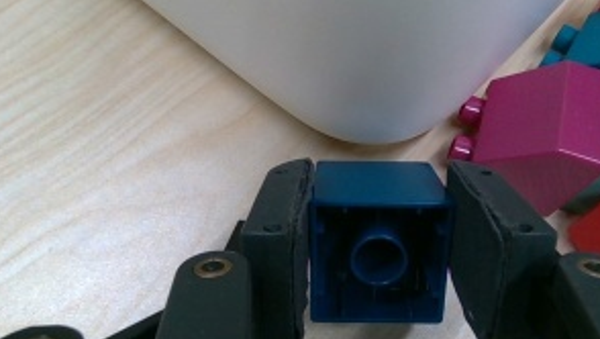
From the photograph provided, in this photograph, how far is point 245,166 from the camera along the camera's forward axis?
0.136 meters

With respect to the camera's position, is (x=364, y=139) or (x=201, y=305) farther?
(x=364, y=139)

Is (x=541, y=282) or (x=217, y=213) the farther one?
(x=217, y=213)

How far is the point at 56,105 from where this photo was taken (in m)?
0.148

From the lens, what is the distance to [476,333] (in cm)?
7.9

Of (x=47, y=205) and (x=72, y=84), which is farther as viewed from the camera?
(x=72, y=84)

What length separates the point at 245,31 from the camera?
0.371 feet

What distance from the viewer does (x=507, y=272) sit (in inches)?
2.75

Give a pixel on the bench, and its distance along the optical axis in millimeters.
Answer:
(64,115), 146 millimeters

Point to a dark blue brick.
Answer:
(376, 241)

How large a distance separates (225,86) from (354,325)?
8.7cm

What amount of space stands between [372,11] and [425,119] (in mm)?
42

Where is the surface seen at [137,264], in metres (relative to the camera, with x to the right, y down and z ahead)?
(-0.043, 0.025, 0.122)

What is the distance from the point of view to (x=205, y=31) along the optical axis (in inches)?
5.19

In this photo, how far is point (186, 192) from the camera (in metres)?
0.132

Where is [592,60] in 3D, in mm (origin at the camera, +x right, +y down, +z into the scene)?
(89, -33, 127)

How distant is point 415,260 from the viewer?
0.321ft

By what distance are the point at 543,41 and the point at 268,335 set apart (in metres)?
0.148

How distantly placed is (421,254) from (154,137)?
0.089 meters
